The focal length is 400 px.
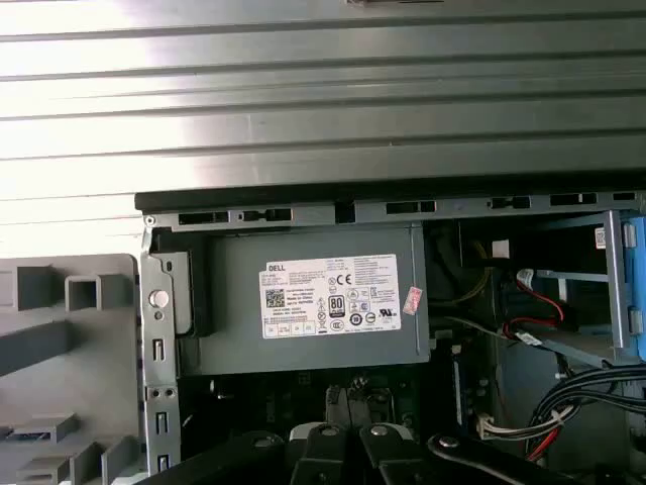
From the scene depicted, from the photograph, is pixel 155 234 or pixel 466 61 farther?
pixel 466 61

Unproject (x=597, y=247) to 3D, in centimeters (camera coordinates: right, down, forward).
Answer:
(16.9, -0.1, 24.3)

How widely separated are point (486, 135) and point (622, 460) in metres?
0.343

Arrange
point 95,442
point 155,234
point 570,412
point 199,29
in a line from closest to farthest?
point 155,234, point 570,412, point 95,442, point 199,29

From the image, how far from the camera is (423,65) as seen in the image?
1.269 ft

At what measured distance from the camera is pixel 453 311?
0.368 metres

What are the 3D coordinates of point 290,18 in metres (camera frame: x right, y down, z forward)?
(-0.030, -0.223, 0.386)

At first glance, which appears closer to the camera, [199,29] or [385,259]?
[385,259]

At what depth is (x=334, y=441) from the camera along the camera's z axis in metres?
0.103

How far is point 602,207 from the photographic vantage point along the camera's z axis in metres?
0.222

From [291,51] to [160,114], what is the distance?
140mm

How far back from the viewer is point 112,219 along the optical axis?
0.378 meters

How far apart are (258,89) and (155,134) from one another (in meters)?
0.108

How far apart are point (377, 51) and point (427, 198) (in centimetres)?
23.6

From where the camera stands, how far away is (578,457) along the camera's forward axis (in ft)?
1.272

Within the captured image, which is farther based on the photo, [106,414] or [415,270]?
[106,414]

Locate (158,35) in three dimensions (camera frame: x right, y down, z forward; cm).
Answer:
(-15.7, -20.5, 38.4)

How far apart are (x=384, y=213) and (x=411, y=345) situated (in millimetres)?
75

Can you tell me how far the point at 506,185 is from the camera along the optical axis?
218 millimetres

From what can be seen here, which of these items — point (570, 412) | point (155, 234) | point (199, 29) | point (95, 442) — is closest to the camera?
point (155, 234)

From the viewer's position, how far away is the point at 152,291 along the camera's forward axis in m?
0.209

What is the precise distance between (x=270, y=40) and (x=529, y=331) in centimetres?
34.9

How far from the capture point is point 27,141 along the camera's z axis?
37.9cm
